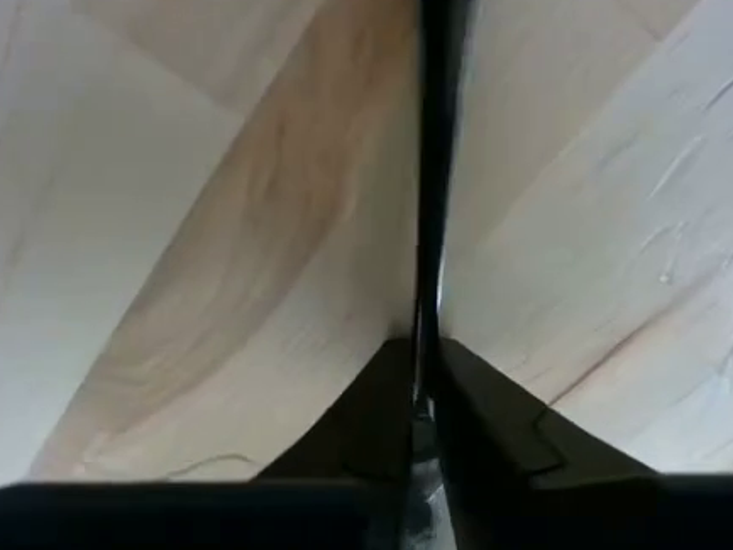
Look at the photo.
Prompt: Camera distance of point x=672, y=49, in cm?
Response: Point x=672, y=49 sits about 8 centimetres away.

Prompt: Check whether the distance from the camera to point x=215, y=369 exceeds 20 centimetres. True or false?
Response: false

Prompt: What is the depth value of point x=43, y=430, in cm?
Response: 11 centimetres, roughly.

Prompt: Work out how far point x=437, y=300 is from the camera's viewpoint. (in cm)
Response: Approximately 9 centimetres.

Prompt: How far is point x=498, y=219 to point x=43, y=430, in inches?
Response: It's about 4 inches.

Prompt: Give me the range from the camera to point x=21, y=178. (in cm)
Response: Somewhere near 8 centimetres.

